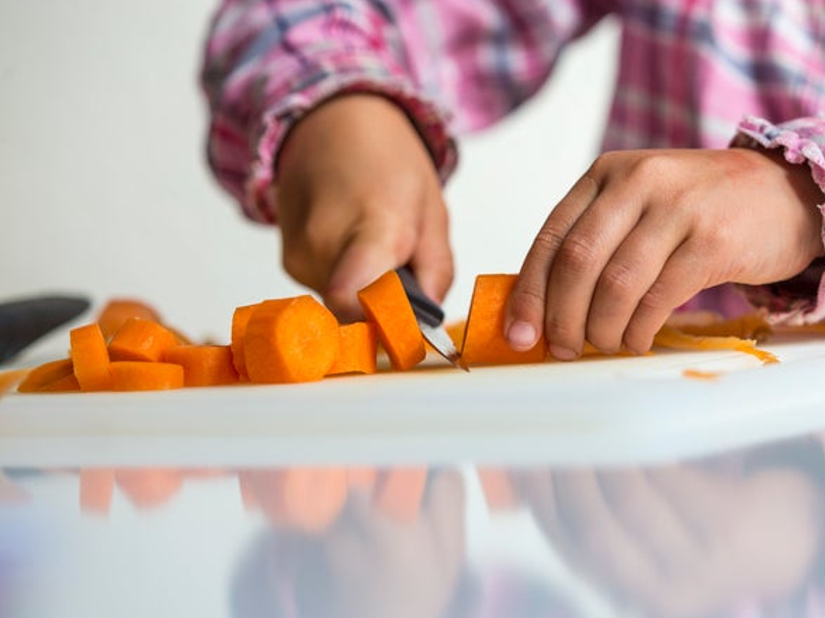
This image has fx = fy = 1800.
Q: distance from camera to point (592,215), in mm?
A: 530 mm
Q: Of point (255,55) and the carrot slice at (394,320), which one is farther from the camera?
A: point (255,55)
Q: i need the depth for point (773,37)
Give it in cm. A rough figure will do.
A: 78 cm
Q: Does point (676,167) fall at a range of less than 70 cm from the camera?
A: yes
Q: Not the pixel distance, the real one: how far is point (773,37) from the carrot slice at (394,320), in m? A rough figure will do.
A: 0.30 m
